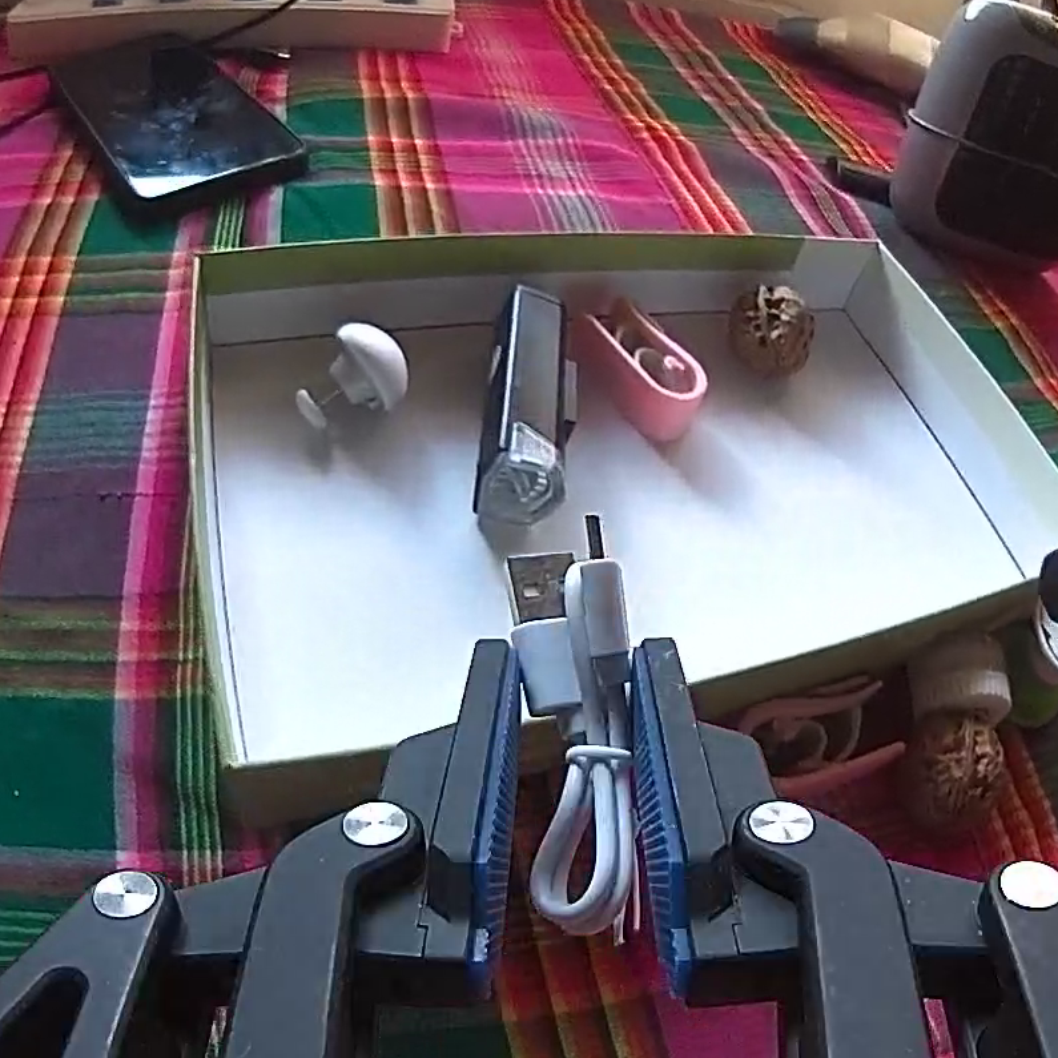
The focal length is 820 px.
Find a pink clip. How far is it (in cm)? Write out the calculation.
Position in the image: (656, 383)
Endpoints: (586, 314), (691, 419)
Span in the image = √((691 − 586)² + (419 − 314)²) = 148 px
Real span ≈ 4.5 cm
Distance = focal length × real span / span in the image = 820 × 4.5 / 148 = 24.9 cm
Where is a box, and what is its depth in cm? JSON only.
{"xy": [872, 503], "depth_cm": 24.6}
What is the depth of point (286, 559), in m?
0.189
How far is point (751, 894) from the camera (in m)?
0.072
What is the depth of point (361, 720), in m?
0.169
